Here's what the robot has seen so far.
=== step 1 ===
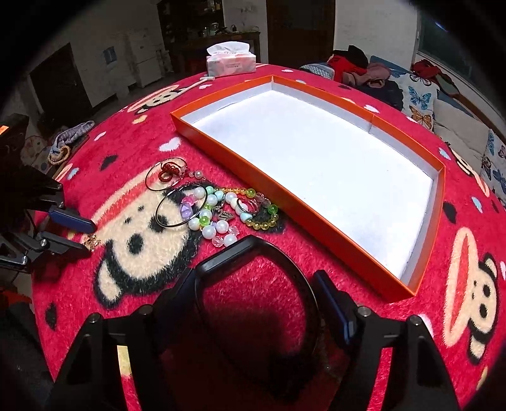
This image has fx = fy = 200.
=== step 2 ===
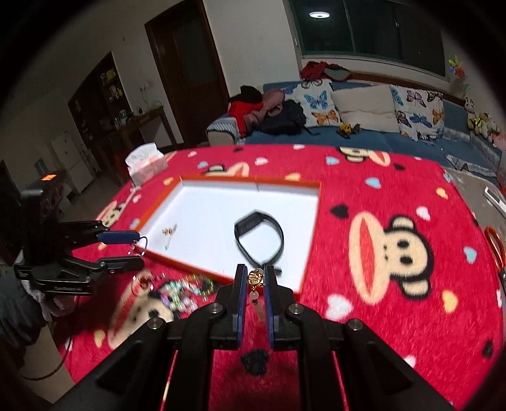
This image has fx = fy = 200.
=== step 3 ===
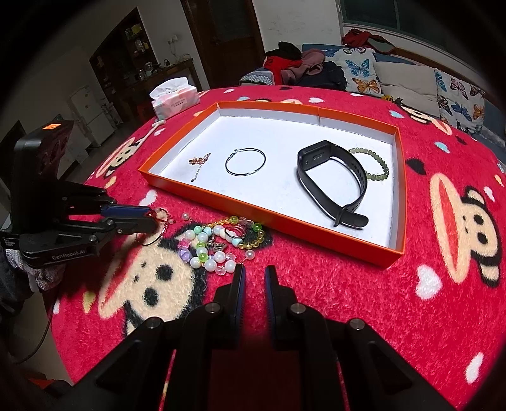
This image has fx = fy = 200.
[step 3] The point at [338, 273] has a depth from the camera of 13.7 cm.
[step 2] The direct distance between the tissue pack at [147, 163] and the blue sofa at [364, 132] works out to 145.0 cm.
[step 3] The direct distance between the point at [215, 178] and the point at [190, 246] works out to 8.9 cm.
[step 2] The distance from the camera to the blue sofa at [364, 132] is 121.4 cm.
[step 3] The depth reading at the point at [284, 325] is 7.3 cm.
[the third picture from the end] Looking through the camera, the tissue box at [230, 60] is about 34.9 cm away.
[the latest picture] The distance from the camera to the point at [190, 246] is 17.3 cm.
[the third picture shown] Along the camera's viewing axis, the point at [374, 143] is 21.2 cm out.
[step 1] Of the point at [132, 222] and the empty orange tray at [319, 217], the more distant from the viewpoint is the point at [132, 222].
